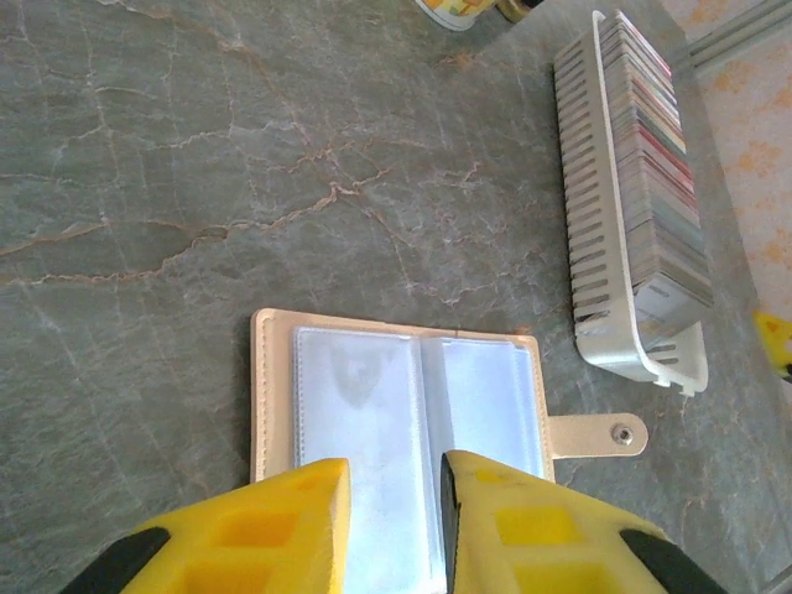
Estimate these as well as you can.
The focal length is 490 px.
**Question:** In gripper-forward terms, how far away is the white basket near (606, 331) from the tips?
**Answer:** Ignoring sideways offset, the white basket near (606, 331) is ahead of the fingertips along the gripper's pointing direction by 6.8 in.

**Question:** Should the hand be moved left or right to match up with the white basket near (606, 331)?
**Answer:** In this image, the white basket near (606, 331) sits on the gripper's right.

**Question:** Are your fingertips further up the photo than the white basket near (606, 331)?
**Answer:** No.

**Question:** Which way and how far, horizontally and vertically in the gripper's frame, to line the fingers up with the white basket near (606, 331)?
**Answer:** The sideways and vertical offset from the gripper's axis to the white basket near (606, 331) is 4.7 in right and 2.6 in down.

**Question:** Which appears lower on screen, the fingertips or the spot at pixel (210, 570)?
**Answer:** The spot at pixel (210, 570) is lower in the photo.

